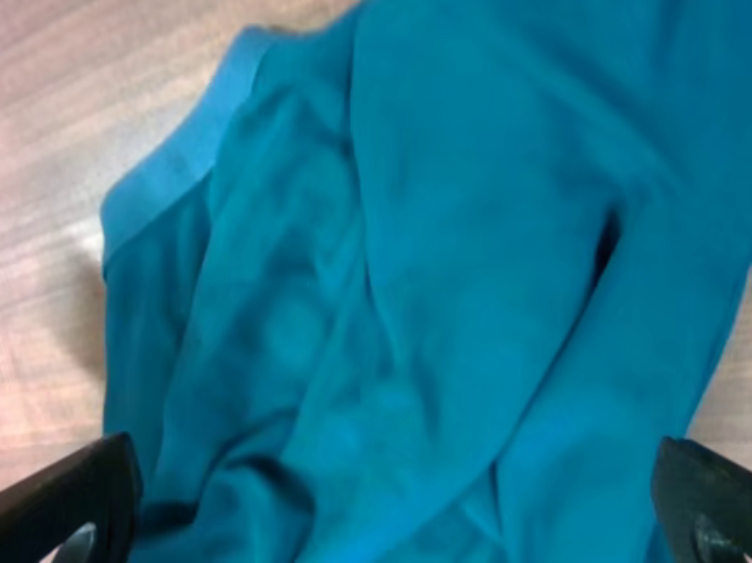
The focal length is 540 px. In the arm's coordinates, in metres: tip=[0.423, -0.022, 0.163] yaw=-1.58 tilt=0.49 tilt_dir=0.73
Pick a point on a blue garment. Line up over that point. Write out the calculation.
Blue garment: pixel (436, 231)
Where the gripper would land: (531, 315)
Offset right in the picture ≈ -0.046 m
Offset up in the picture ≈ 0.040 m
Picture right, in the arm's axes = (cos(yaw), sin(yaw)) = (cos(-1.58), sin(-1.58)) = (-0.009, -1.000)
Picture up, in the arm's axes = (-sin(yaw), cos(yaw)) = (1.000, -0.009)
Move = offset right * picture right + offset up * picture up = -0.046 * (-0.009, -1.000) + 0.040 * (1.000, -0.009) = (0.040, 0.046) m
Goal = tip + move = (0.423, -0.022) + (0.040, 0.046) = (0.463, 0.024) m
Distance to move = sqrt(0.040^2 + 0.046^2) = 0.061 m
Lined up already (within 0.02 m)? 0.061 >= 0.02, so no
